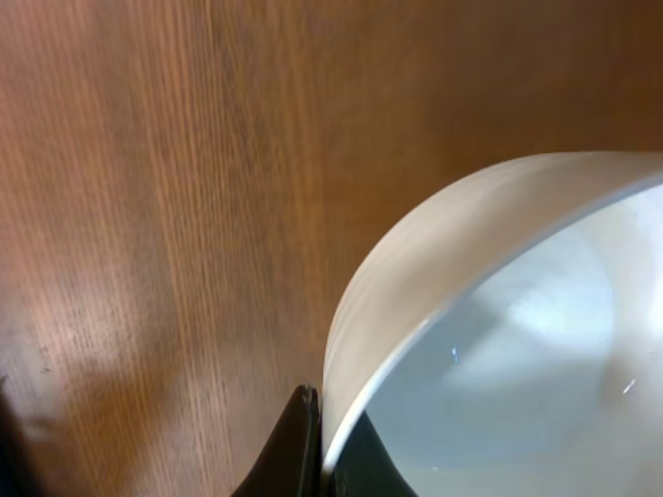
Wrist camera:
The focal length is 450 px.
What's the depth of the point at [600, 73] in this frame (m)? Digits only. 0.141
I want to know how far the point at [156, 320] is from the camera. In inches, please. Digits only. 6.9
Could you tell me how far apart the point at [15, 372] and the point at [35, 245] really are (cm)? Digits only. 6.2
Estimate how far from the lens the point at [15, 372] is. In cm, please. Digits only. 18.2
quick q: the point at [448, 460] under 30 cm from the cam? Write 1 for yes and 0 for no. 1
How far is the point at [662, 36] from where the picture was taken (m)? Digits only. 0.137
